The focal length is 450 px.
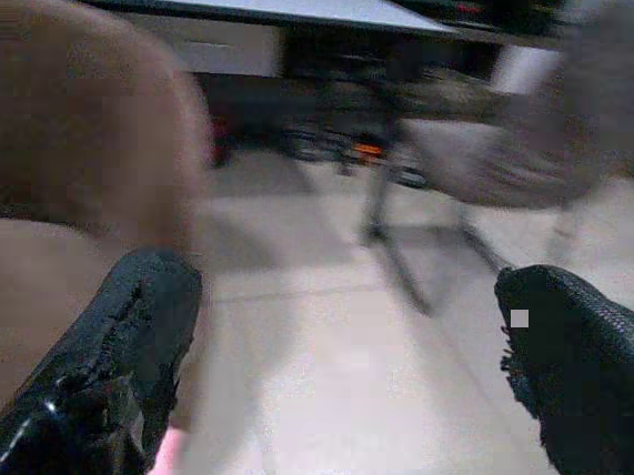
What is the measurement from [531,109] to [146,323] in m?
0.963

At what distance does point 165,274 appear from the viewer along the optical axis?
84 millimetres

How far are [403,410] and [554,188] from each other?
0.606 m

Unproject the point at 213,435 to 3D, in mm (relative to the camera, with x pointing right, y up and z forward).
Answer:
(-205, -393, 891)

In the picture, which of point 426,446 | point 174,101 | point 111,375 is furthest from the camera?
point 426,446

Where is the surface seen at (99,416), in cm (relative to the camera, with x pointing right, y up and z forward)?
(-2.9, -2.4, 6.1)

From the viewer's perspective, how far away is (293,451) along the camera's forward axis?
88.6 cm

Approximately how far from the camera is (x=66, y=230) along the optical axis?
2.593 ft

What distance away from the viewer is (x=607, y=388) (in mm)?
69

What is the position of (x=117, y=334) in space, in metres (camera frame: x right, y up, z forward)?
(-0.030, -0.015, 0.067)

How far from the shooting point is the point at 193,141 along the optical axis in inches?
25.00

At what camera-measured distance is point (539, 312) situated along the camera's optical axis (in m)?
0.087

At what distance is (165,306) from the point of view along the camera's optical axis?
80 millimetres

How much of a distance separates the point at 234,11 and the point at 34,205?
54.9 centimetres

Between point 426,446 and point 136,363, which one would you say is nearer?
point 136,363

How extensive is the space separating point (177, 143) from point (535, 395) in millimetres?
610

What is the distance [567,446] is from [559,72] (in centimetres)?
91.9

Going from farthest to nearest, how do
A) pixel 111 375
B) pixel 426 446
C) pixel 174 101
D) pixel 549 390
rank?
pixel 426 446 > pixel 174 101 > pixel 549 390 > pixel 111 375

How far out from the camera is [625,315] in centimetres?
7.2

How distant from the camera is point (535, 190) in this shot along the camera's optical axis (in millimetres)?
1023

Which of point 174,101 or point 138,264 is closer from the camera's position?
point 138,264

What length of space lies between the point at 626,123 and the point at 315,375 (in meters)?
0.841

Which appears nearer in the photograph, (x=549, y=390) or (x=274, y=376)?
(x=549, y=390)
